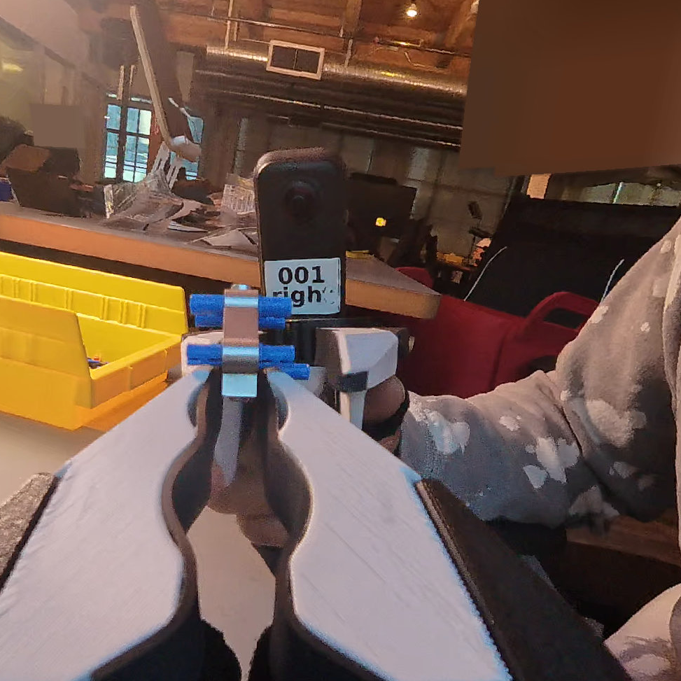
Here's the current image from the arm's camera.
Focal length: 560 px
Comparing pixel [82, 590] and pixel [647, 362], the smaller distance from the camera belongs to pixel [82, 590].
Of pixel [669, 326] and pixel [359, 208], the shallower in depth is pixel [669, 326].
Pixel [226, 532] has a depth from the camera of 343 millimeters.
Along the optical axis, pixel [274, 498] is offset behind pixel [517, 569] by 25 millimeters.
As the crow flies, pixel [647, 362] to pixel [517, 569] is 317 millimeters.
